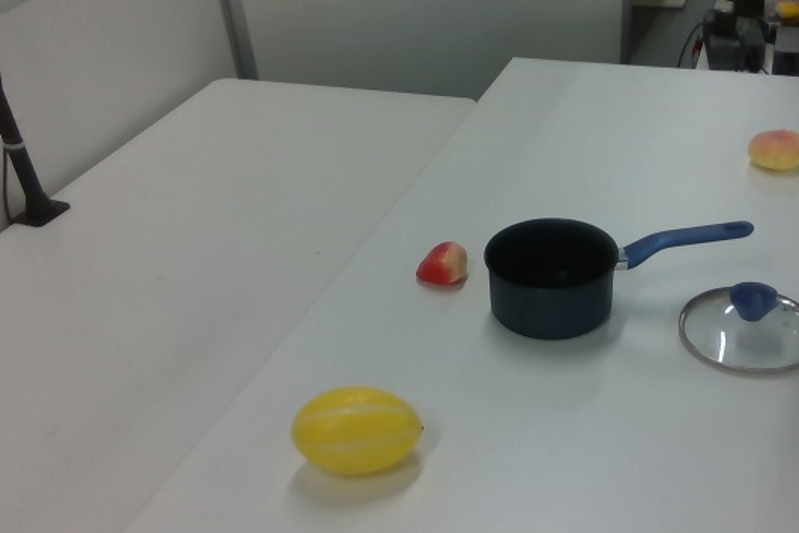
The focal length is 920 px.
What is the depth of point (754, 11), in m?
0.994
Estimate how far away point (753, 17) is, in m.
0.997
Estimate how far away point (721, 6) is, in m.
0.912
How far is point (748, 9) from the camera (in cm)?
99.6
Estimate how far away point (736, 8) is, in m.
0.912
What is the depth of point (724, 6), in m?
0.913
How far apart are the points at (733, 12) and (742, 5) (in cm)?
9.5
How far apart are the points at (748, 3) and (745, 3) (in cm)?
0.3
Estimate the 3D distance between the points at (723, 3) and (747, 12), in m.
0.104
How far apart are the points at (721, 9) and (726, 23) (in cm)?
1.4
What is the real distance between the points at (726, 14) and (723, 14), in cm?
0.3
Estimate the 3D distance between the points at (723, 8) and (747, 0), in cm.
9.7
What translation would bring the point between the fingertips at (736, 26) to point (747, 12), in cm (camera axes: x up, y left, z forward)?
2.4, -2.1, 3.0
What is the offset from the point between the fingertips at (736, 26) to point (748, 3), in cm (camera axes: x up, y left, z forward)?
3.2, -2.1, 2.5
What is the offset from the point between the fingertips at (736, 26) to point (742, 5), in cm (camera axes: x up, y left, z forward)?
3.2, -1.5, 2.9
